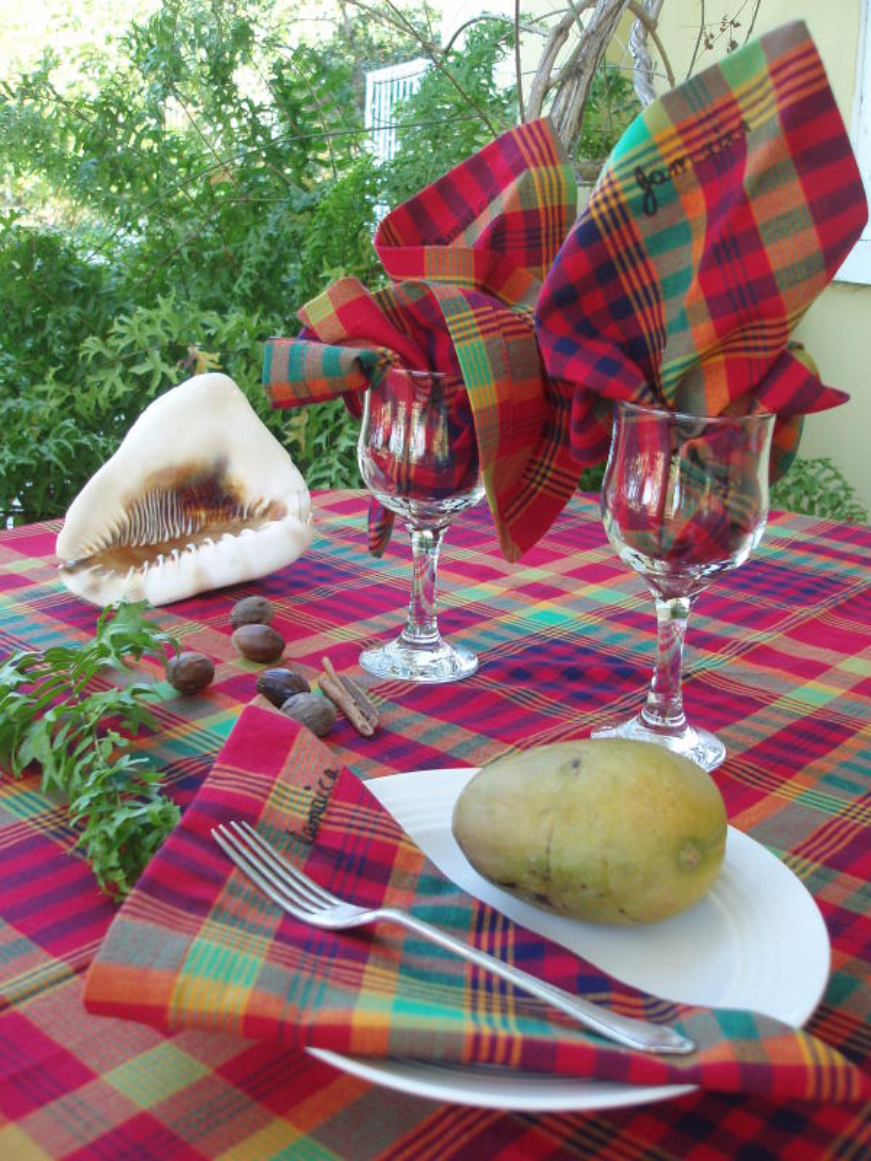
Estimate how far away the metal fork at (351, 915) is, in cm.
45.1
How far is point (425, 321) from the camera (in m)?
0.79
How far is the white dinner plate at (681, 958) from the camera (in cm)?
47.9
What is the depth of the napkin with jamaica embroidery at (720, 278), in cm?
63.3
